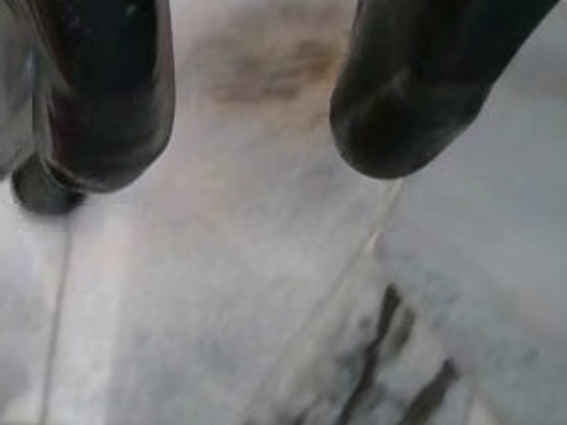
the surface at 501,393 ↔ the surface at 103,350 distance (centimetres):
33.4
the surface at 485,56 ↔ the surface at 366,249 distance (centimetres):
55.2
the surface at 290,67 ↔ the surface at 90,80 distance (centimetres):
56.0
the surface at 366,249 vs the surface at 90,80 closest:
surface at 90,80
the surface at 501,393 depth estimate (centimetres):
63.4
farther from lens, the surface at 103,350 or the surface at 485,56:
surface at 103,350
